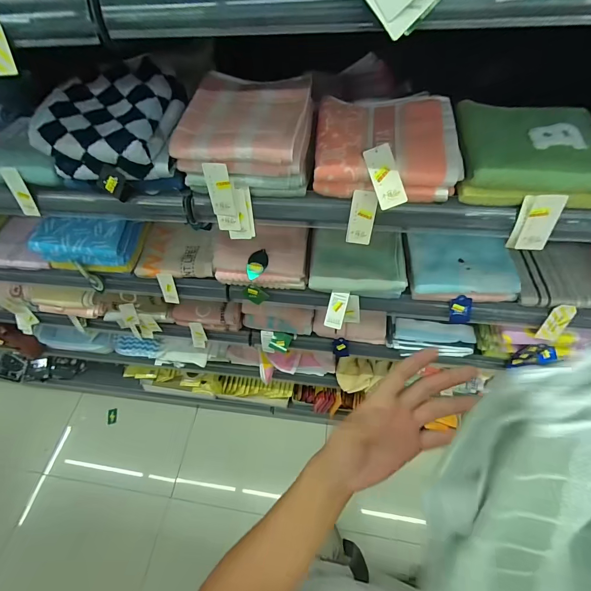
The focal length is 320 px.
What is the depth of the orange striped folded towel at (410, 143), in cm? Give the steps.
Edges: (314, 155), (462, 156)
Real size ≈ 21.3 cm
Size in the image = √((462 - 314)² + (156 - 155)²) = 148 px
Distance from the camera = focal length · real size / size in the image = 320 · 21.3 / 148 = 46.1 cm
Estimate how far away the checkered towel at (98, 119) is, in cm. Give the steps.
Edges: (31, 117), (181, 117)
Real size ≈ 22.4 cm
Size in the image = 181 - 31 = 150 px
Distance from the camera = focal length · real size / size in the image = 320 · 22.4 / 150 = 47.8 cm
